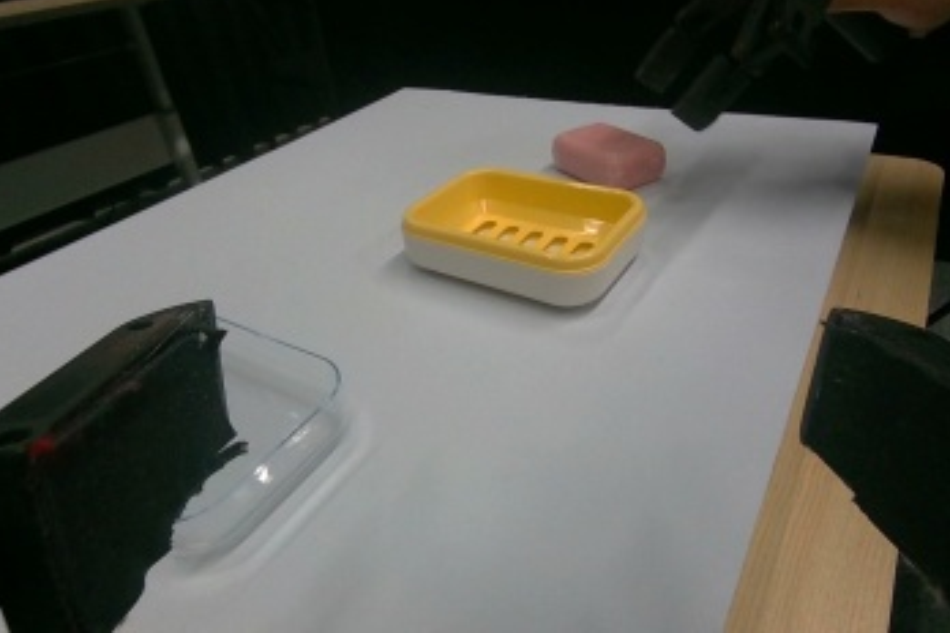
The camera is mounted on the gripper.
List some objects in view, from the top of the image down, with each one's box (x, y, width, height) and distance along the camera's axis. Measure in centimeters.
pink soap bar: [551, 123, 115, 65], 43.6 cm
yellow soap dish: [401, 169, 246, 137], 37.3 cm
clear glass container: [172, 319, 175, 240], 28.9 cm

